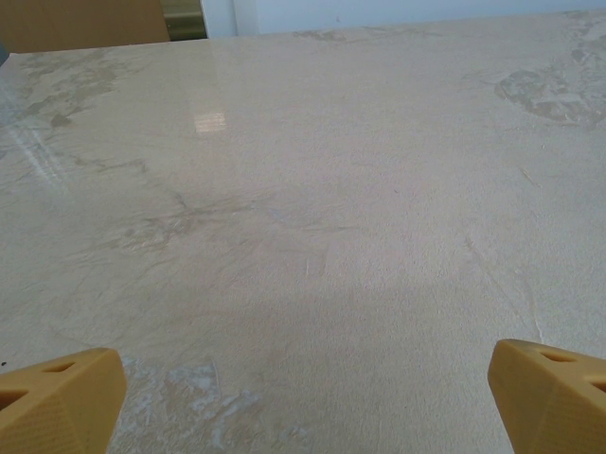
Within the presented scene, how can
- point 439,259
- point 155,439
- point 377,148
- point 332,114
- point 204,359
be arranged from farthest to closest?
point 332,114 → point 377,148 → point 439,259 → point 204,359 → point 155,439

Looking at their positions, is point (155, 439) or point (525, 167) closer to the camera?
point (155, 439)

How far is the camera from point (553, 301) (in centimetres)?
18.3

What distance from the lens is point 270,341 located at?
0.175 m

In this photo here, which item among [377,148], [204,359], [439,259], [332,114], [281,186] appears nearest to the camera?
[204,359]

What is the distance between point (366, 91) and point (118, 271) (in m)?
0.235

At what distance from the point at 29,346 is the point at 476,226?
24.5cm

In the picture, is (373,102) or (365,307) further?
(373,102)

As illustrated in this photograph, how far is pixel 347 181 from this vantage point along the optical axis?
24.3 cm

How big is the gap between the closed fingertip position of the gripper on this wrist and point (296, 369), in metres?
0.079

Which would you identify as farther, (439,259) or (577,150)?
(577,150)

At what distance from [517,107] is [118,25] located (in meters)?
0.953

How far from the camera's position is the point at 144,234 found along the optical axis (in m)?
0.220

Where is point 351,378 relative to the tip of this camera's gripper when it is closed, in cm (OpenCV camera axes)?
(2.3, 3.4, 6.9)

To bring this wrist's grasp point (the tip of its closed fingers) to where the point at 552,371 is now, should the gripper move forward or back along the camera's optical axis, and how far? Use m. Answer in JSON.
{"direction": "back", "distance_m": 0.023}

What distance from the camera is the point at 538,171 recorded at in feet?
0.796

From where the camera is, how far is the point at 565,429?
0.220 ft

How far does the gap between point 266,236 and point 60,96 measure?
0.252 meters

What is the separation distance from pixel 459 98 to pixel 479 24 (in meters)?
0.154

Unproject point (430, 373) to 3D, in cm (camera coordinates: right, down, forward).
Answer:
(5.8, 6.6, 16.3)

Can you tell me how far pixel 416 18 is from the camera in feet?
1.432

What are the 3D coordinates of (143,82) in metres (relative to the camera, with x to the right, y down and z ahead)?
(-0.142, -0.129, 0.334)

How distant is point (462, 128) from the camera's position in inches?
10.81

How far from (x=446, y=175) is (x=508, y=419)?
0.182 m

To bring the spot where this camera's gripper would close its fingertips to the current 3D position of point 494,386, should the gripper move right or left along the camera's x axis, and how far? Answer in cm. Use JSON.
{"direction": "right", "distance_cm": 4.8}

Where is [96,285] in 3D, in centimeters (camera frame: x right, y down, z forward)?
(-11.0, 3.3, 19.8)

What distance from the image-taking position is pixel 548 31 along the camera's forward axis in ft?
1.218
